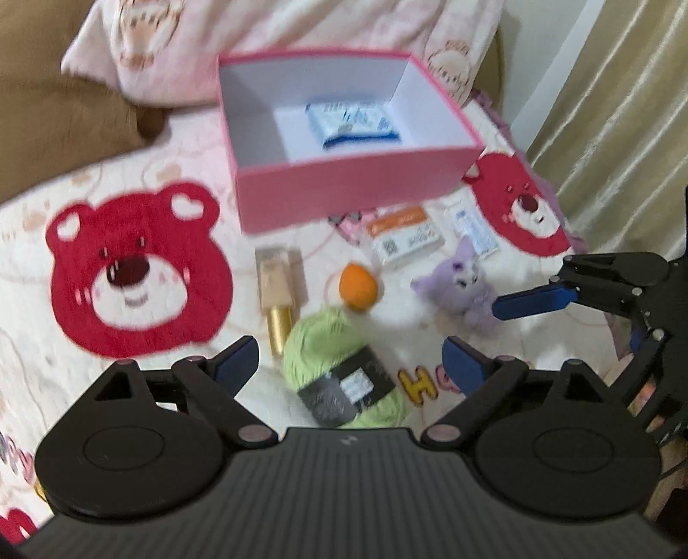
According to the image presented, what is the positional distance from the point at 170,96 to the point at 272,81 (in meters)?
0.14

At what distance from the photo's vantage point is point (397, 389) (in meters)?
0.25

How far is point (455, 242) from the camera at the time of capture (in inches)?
15.90

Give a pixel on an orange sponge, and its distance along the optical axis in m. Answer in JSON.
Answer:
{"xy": [357, 279], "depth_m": 0.319}

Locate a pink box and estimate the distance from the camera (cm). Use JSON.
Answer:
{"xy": [344, 189], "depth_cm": 31.8}

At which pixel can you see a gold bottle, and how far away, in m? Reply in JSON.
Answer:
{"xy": [277, 292], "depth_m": 0.300}

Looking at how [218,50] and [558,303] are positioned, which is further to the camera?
[218,50]

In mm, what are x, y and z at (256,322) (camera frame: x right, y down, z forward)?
(-90, 54, 302)

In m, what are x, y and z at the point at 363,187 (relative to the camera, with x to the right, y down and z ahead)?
(0.017, -0.083, 0.328)

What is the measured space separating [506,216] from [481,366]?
404 mm

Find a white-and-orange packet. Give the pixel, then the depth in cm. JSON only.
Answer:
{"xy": [404, 236], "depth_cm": 35.2}

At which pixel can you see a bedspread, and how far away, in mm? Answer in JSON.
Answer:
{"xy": [142, 206], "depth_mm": 316}

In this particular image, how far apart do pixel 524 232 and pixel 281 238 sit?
1.161 ft

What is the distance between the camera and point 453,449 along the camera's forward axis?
55mm

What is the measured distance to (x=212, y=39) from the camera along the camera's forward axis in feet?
0.97

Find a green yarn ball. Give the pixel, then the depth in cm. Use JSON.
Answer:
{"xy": [340, 365], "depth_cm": 23.9}

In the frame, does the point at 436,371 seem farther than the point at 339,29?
No

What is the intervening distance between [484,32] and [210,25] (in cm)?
43.8

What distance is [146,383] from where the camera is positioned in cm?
7.3

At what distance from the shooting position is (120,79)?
0.879 ft

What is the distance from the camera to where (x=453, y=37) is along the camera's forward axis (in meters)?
0.41

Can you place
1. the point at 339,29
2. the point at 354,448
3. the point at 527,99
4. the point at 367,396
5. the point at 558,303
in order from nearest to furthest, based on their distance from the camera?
the point at 354,448 < the point at 558,303 < the point at 367,396 < the point at 339,29 < the point at 527,99

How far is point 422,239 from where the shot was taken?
1.168 feet
